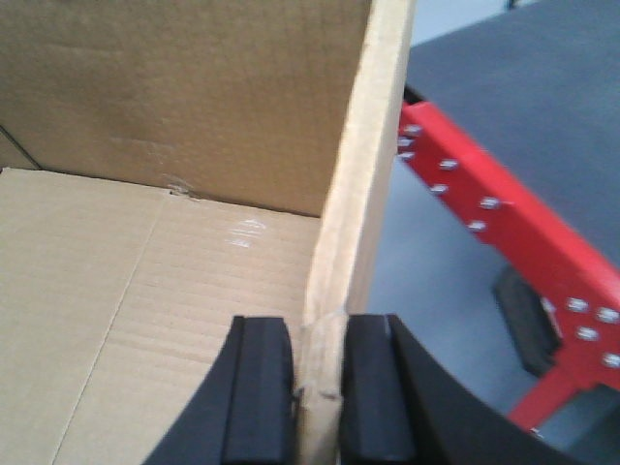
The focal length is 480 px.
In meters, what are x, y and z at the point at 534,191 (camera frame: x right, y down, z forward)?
(0.260, -0.030, 0.555)

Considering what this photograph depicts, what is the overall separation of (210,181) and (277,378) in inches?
10.59

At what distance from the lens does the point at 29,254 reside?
0.350 meters

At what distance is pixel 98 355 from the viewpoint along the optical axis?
1.000 ft

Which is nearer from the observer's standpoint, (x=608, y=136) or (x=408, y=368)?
(x=408, y=368)

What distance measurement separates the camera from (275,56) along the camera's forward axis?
0.763ft

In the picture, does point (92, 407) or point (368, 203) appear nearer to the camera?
point (368, 203)

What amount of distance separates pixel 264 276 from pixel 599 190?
43.4 cm

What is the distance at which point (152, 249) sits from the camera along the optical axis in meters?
0.340

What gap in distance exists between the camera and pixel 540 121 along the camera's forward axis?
63.2 centimetres

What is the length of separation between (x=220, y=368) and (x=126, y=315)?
0.822 feet

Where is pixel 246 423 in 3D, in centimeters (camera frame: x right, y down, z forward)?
(-1.0, 3.2, 7.5)

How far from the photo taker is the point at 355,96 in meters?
0.126

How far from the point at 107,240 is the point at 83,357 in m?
0.085

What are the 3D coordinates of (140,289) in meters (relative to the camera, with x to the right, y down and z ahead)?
(-0.113, 0.048, 0.323)

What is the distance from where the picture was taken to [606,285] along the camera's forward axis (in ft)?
1.551

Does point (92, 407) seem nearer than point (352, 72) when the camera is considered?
No

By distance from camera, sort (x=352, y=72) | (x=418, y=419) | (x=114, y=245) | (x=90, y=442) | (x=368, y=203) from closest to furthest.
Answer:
(x=418, y=419), (x=368, y=203), (x=352, y=72), (x=90, y=442), (x=114, y=245)

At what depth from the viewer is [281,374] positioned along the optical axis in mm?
86

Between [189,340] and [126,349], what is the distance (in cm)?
4.0

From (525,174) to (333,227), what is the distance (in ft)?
1.727

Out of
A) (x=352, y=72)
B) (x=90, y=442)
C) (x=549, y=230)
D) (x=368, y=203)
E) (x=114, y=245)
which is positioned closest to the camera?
(x=368, y=203)

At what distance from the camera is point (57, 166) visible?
380mm
